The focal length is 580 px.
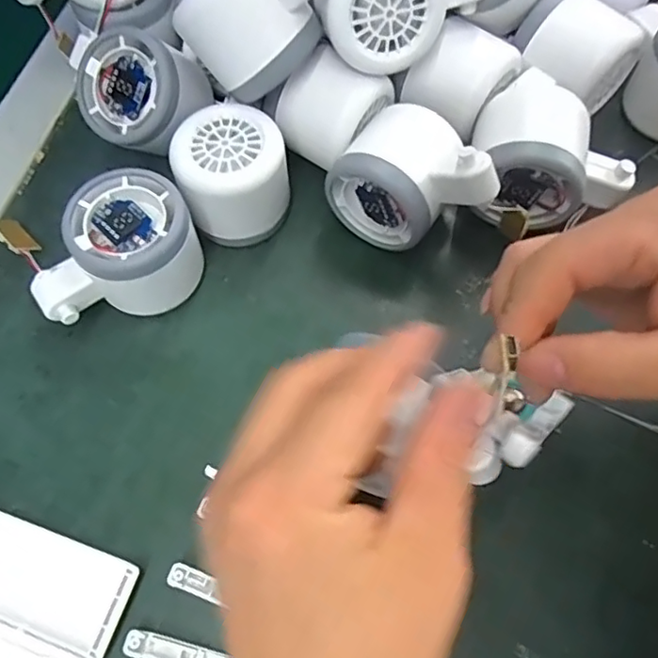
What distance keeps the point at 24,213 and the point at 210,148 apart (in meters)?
0.128

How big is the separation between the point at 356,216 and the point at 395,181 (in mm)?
45

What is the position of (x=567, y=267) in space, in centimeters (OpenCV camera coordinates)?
(7.1, -1.8, 17.7)

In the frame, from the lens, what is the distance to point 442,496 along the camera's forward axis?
151 millimetres

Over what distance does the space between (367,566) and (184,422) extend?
0.543 feet

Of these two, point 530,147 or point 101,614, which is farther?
point 530,147

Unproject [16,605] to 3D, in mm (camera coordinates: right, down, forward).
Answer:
(-134, 119, 246)

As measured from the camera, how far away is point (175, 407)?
0.939ft

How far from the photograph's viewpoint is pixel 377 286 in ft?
1.033

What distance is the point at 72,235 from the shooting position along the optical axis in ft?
0.883

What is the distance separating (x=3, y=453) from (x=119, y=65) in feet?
0.672

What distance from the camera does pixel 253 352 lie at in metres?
0.297

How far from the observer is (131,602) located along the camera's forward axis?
0.243 meters

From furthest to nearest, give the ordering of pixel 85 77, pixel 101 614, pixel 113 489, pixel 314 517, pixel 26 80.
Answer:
1. pixel 26 80
2. pixel 85 77
3. pixel 113 489
4. pixel 101 614
5. pixel 314 517

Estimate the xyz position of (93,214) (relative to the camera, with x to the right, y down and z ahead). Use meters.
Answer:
(-0.113, -0.055, 0.275)

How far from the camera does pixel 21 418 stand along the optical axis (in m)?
0.283

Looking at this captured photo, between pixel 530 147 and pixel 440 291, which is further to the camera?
pixel 440 291

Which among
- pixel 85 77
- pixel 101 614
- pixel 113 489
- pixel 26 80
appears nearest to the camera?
pixel 101 614

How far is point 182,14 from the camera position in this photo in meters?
0.273

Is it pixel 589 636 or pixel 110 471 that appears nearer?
pixel 589 636

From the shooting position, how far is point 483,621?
248mm

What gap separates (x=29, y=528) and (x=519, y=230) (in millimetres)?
286

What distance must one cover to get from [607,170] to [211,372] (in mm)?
229
